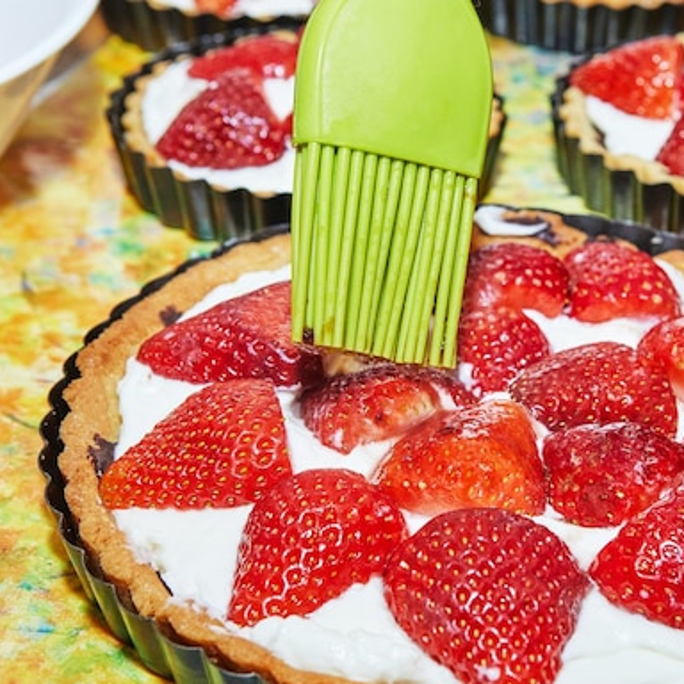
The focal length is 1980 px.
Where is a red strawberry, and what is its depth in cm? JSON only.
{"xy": [488, 599], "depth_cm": 37.3}
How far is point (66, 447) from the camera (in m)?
0.428
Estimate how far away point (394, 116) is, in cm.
39.9
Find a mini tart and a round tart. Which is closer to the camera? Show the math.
Mini tart: at (207, 195), depth ≈ 54.3 cm
Round tart: at (490, 506), depth ≈ 40.3 cm
Depths: 40.3 < 54.3
Answer: round tart
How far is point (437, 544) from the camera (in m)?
0.382
